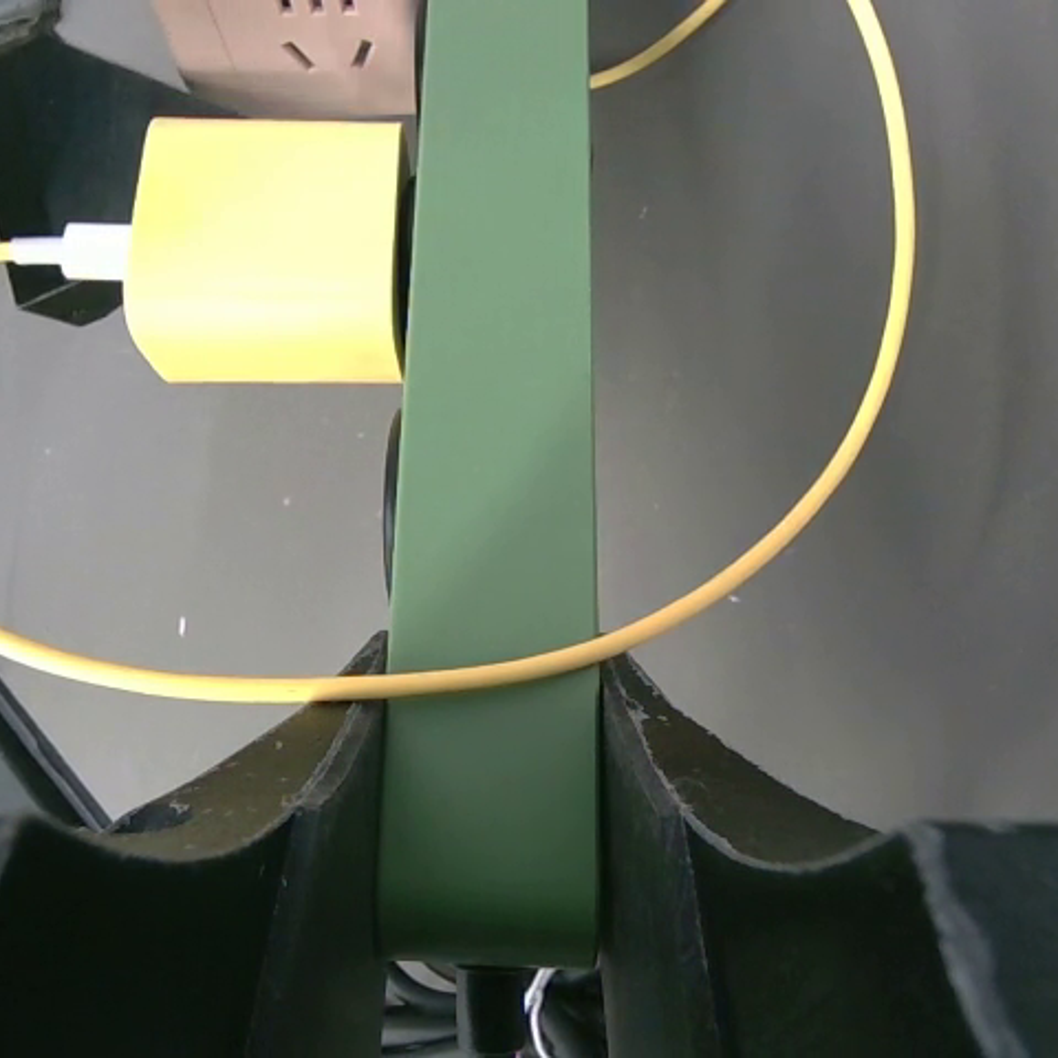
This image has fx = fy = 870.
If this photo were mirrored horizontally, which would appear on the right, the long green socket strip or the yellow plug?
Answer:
the yellow plug
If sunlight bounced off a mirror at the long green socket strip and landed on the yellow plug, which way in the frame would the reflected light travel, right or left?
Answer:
left
